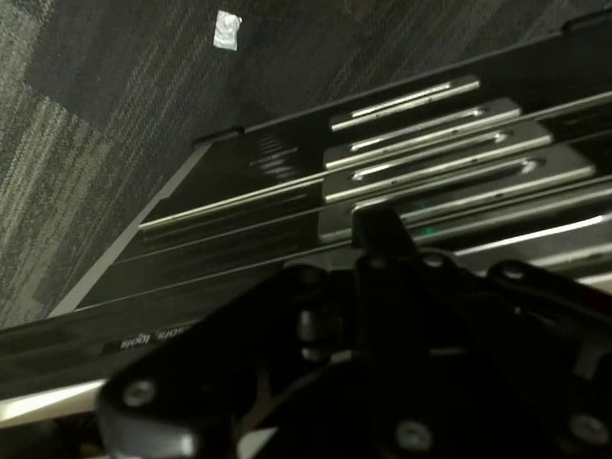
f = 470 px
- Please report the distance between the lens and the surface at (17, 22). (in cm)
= 105.5
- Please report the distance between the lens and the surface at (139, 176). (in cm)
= 118.4
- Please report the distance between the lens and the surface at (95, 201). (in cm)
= 122.4
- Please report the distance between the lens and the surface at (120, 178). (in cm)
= 119.1
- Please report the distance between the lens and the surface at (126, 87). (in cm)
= 109.5
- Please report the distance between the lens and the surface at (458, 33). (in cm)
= 97.7
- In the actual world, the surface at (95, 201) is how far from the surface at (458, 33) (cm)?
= 96.1
